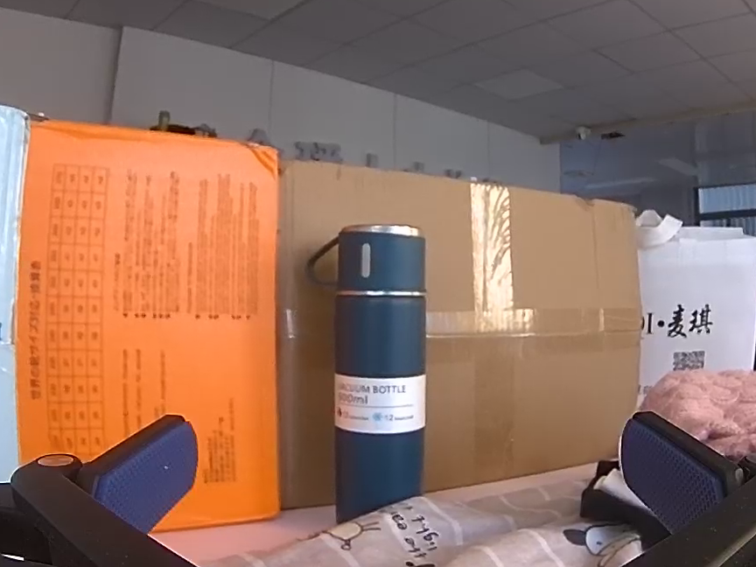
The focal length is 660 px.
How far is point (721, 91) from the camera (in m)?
4.593
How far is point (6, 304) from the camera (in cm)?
31.5
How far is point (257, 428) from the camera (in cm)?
45.2
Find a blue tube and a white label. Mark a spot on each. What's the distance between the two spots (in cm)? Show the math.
Blue tube: pixel (381, 292), depth ≈ 43.8 cm
White label: pixel (367, 402), depth ≈ 43.3 cm
Offset across the image ≈ 7.5 cm
Depth offset = 43.8 - 43.3 = 0.5 cm
Straight-line distance = sqrt(offset across the image^2 + depth offset^2) = sqrt(7.5^2 + 0.5^2) = 7.5 cm
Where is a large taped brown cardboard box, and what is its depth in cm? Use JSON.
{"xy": [532, 276], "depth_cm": 60.5}
